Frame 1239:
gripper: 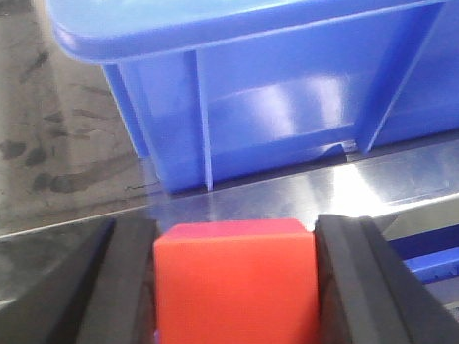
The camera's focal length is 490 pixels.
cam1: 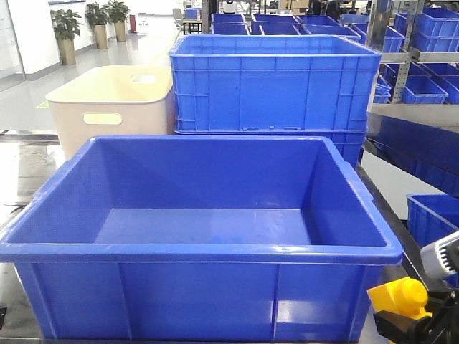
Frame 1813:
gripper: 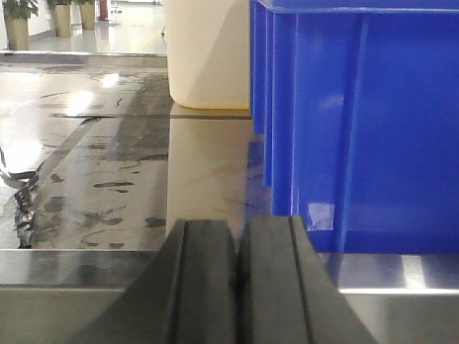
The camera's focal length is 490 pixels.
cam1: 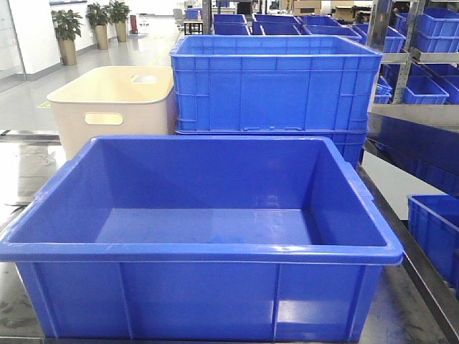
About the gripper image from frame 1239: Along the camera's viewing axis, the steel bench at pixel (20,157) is 31.2 centimeters out.
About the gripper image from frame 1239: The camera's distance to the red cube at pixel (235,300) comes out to 10.2 centimeters.
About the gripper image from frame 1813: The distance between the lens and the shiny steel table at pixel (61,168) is 45.7 centimeters.
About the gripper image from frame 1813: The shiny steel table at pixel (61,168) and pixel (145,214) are 12.9 centimeters apart.
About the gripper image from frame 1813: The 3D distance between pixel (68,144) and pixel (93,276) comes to 28.1 centimeters.
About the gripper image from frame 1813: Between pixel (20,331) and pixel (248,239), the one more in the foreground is pixel (248,239).
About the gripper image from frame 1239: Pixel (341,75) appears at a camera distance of 23.3 centimeters.
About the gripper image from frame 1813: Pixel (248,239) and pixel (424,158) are 20.9 centimeters apart.
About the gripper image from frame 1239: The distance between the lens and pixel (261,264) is 10.2 centimeters.
